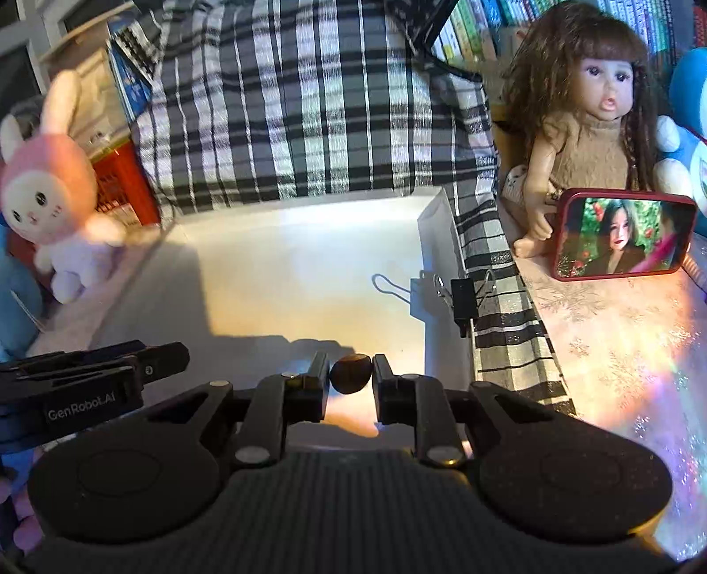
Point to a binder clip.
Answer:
(459, 296)

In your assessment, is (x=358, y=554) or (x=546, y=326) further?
(x=546, y=326)

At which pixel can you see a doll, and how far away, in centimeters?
(587, 128), 21.4 centimeters

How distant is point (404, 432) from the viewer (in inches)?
6.84

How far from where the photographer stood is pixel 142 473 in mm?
43

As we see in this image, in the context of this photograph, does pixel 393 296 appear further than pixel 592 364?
Yes

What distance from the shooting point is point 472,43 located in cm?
29.5

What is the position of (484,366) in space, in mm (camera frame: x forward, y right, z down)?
(195, 87, 55)

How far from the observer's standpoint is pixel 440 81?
252mm

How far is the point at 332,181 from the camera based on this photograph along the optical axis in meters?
0.32

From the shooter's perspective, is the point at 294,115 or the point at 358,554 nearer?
the point at 358,554

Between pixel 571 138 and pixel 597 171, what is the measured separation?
41 mm

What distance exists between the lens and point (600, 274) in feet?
0.73

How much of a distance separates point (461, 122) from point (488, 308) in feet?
0.57

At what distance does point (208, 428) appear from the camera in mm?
64

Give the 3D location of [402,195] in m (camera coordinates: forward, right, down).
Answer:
(0.300, 0.049, -0.080)

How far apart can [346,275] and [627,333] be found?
0.24 metres

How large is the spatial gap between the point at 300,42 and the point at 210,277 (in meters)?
0.25

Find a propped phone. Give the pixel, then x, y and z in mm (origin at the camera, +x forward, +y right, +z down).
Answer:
(622, 234), at (199, 223, -38)

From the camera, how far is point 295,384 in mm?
96
